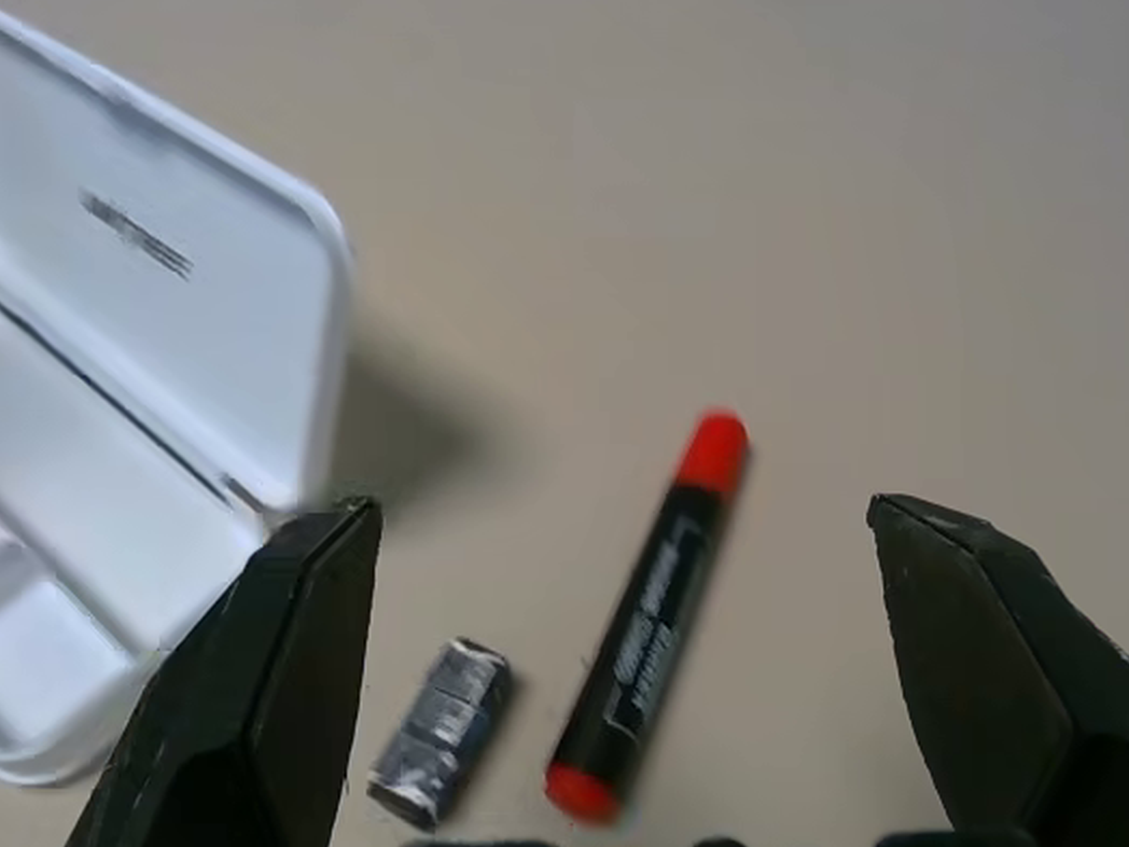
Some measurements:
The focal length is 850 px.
Question: Planning a pinch grasp on the marker: how wide is it (centimetres)? Number only.
Answer: 1.8

